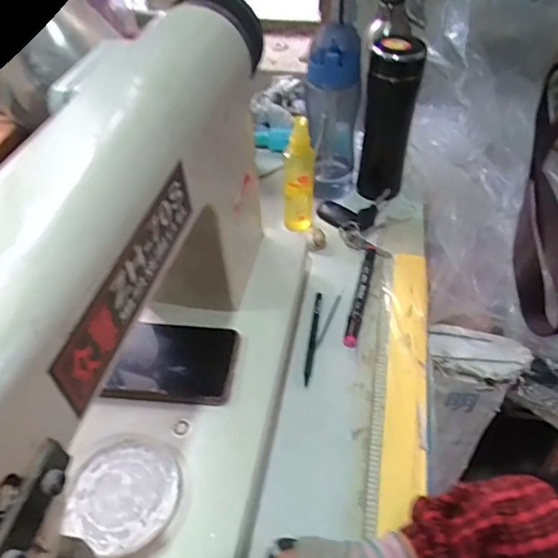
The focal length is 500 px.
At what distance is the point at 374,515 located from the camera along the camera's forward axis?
423 millimetres

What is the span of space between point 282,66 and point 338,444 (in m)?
0.71

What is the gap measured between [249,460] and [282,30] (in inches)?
33.12

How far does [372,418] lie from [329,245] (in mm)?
247

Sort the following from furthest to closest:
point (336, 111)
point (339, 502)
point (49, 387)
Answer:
point (336, 111) → point (339, 502) → point (49, 387)

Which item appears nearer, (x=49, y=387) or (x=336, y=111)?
(x=49, y=387)

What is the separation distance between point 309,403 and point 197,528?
16.6 centimetres

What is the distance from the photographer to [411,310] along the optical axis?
571 mm

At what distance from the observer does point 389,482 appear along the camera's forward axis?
17.37 inches

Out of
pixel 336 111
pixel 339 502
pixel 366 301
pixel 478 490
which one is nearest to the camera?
pixel 478 490

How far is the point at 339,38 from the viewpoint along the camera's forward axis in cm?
57.1

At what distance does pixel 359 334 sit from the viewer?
541 millimetres

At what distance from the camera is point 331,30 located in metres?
0.57

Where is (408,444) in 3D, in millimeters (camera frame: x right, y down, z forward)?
(121, 154, 461)

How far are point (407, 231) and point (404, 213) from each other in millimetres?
40

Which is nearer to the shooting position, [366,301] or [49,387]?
[49,387]

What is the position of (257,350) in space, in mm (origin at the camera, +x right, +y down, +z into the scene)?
(-21, 68, 472)

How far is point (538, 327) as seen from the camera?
1.981ft

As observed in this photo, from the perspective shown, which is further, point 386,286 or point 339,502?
point 386,286

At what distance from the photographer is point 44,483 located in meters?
0.21

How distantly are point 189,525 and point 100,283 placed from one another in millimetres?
219

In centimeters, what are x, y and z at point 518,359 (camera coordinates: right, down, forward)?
(28.4, 9.6, 59.0)

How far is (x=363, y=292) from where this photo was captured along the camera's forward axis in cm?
57.1
